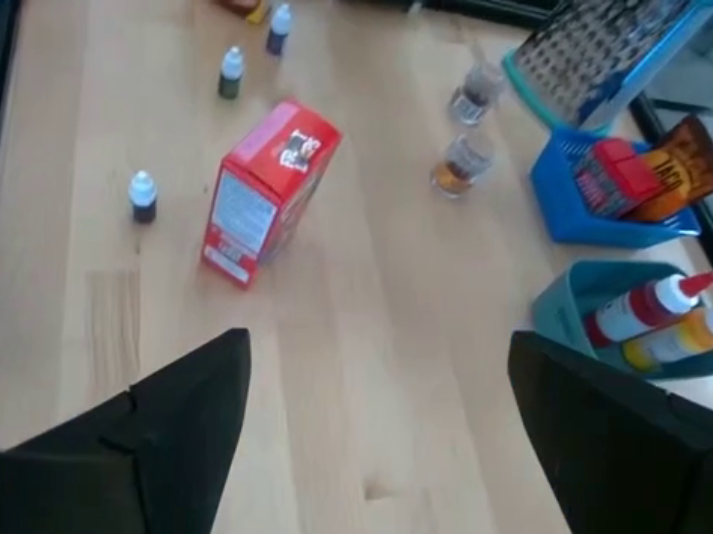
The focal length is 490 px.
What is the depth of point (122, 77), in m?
0.42
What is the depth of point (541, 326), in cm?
42.5
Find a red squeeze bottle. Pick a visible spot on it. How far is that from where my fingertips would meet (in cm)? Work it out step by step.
Where the fingertips would meet: pixel (388, 352), depth: about 10.9 cm
Red squeeze bottle: pixel (645, 308), depth: about 39.3 cm
Forward = object depth - fingertip depth = 39.3 - 10.9 = 28.4 cm
Right of the fingertips: about 23.6 cm
Down from the fingertips: about 1.3 cm
Distance = sqrt(forward^2 + right^2 + down^2) = sqrt(28.4^2 + 23.6^2 + 1.3^2) = 36.9 cm
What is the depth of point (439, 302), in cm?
41.8
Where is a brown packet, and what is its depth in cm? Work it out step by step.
Location: (685, 159)
Edges: (652, 152), (685, 206)
Apparent size = sqrt((685 - 652)^2 + (206 - 152)^2) = 63 px
Real size: about 6.2 cm
Depth = focal length * real size / apparent size = 490 * 6.2 / 63 = 48.2 cm
